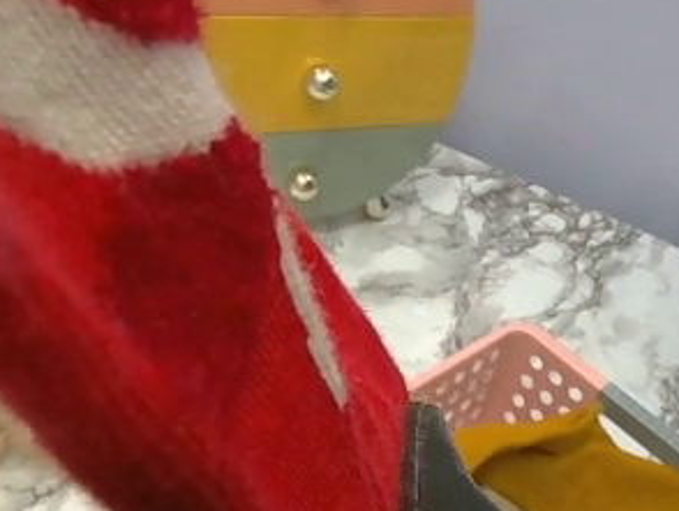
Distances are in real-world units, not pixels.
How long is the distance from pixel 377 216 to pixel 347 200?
0.05 meters

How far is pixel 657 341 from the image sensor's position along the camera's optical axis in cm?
65.0

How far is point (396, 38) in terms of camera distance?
58.8cm

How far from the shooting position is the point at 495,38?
77.5cm

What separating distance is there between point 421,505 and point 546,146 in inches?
29.14

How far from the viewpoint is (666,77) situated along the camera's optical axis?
725mm

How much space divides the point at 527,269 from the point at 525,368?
189 mm

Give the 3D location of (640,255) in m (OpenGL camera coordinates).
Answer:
(0.251, 0.000, -0.733)

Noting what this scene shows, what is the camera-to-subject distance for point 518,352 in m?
0.51

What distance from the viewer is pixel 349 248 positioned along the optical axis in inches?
26.61

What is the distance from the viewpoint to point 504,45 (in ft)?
2.54

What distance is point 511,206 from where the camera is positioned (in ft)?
2.47

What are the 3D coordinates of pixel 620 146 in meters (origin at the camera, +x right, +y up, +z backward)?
(0.245, 0.095, -0.773)

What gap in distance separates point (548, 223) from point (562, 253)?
39 millimetres

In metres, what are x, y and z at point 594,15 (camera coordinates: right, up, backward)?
(0.207, 0.194, -0.726)

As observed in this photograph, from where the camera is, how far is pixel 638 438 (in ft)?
1.54
